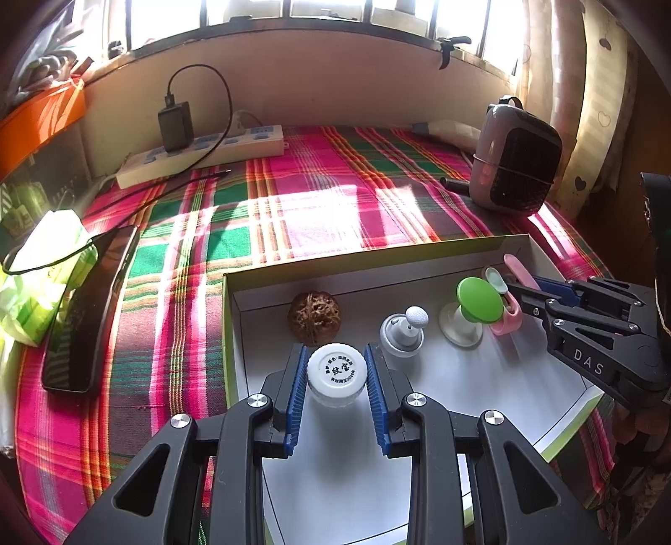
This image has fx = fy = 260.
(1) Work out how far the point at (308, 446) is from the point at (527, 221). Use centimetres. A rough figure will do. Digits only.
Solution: 36
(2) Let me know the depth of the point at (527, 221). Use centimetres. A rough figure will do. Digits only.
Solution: 27
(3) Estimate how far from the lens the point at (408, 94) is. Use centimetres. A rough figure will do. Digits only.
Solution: 39
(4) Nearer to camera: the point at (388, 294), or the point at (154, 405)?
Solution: point at (154, 405)
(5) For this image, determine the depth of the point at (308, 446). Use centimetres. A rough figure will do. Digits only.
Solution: 11
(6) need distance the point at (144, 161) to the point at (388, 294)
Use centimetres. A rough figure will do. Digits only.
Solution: 37
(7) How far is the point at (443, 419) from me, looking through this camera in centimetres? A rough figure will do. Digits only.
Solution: 7
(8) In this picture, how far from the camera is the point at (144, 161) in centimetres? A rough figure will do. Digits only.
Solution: 26
